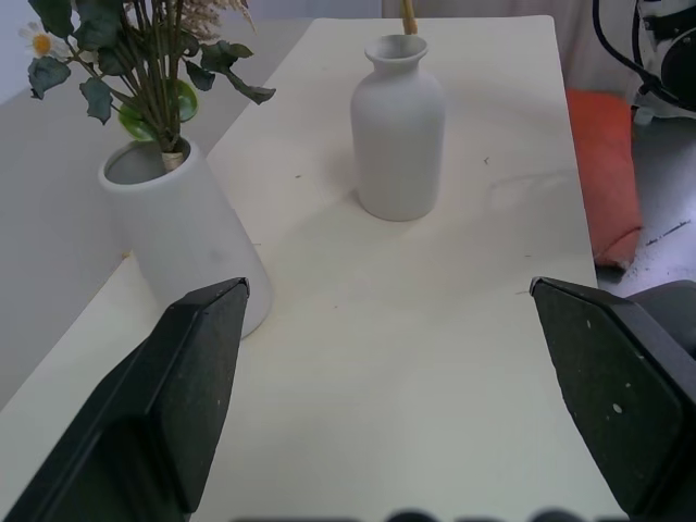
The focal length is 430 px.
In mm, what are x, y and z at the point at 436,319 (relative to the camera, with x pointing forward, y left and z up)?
(310, -63, -41)

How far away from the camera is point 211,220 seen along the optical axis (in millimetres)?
251

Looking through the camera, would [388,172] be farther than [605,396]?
Yes

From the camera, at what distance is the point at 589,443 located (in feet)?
0.26

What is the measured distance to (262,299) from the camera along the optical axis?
1.026 ft

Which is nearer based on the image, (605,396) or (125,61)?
(605,396)

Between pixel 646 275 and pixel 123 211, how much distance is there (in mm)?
1234

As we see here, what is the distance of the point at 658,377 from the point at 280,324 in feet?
0.91

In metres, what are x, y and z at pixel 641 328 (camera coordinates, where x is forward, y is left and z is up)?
(0.070, -0.048, -0.011)

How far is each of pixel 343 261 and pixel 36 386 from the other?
24.6 cm

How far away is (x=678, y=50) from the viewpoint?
28.7 cm

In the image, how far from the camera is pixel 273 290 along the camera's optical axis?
0.34 meters

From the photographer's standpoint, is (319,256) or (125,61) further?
(319,256)

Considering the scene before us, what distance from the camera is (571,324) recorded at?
0.280 feet

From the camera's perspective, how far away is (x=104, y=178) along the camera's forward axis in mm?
225

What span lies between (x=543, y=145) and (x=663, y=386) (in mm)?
429

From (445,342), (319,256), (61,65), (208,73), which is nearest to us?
(61,65)

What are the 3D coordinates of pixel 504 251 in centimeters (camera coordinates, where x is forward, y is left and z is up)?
(34.6, -12.6, 0.9)

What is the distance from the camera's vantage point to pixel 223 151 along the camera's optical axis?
1.578ft

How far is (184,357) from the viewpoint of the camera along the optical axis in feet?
0.22

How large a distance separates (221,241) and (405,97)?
0.17 meters

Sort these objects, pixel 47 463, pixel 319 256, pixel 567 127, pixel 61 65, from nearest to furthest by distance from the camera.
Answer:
pixel 47 463, pixel 61 65, pixel 319 256, pixel 567 127

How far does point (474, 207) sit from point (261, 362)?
228 mm
